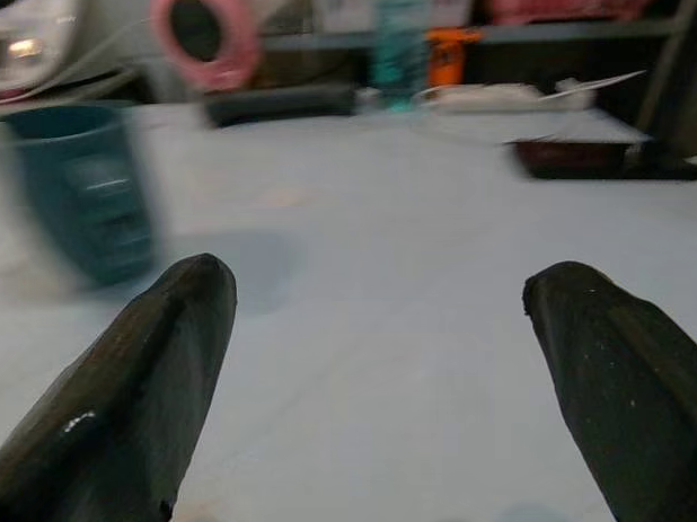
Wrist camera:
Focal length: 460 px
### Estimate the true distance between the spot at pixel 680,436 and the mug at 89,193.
10.1 in

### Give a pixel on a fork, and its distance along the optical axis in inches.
I don't see a fork.

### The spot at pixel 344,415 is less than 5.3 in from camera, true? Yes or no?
no

